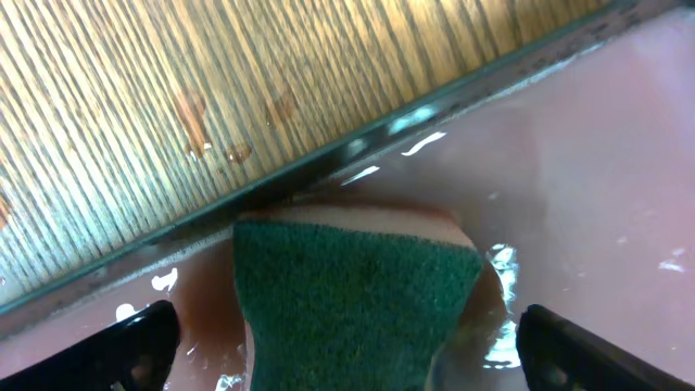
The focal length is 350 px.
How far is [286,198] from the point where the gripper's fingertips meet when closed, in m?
0.037

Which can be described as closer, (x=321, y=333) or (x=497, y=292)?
(x=321, y=333)

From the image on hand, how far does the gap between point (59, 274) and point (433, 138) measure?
112 millimetres

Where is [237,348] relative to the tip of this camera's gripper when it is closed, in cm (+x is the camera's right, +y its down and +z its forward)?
(-3.2, 1.0, 0.7)

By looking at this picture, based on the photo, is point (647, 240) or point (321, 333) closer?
point (321, 333)

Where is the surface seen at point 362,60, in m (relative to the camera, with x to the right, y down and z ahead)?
(0.003, -0.037, 0.096)

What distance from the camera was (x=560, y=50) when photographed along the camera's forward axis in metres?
0.096

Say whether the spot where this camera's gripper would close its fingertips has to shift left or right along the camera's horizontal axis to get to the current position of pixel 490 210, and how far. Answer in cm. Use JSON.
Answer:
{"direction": "right", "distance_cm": 4.1}

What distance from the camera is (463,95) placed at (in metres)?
0.097

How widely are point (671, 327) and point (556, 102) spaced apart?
7.9 cm

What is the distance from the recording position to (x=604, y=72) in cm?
9.6

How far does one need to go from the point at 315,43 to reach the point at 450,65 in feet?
0.123

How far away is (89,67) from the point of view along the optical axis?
0.304 feet

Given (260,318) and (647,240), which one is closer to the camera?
(260,318)

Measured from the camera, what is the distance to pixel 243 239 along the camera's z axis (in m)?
0.080

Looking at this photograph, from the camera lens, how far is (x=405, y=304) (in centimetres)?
7.7

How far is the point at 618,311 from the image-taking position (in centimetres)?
10.6

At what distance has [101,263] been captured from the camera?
98 mm

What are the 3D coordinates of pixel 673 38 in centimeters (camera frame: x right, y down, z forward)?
(8.8, -4.3, 9.5)

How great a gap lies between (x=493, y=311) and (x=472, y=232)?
25mm

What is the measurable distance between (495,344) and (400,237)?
2.25 inches

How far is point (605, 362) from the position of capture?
0.212 feet

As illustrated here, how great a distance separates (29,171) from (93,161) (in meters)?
0.018

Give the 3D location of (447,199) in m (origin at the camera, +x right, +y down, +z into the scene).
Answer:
(0.028, 0.001, 0.099)
